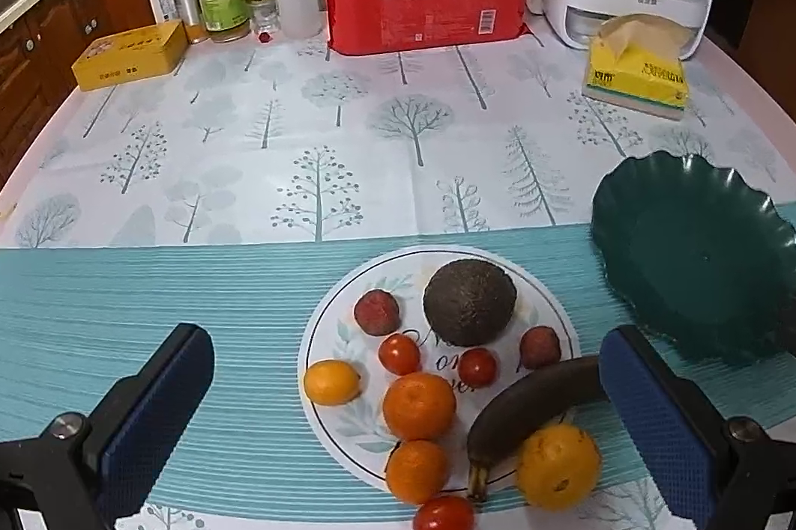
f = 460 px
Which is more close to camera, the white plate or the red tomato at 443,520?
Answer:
The red tomato is the nearer one.
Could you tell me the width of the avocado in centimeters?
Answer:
My estimate is 6.1 cm.
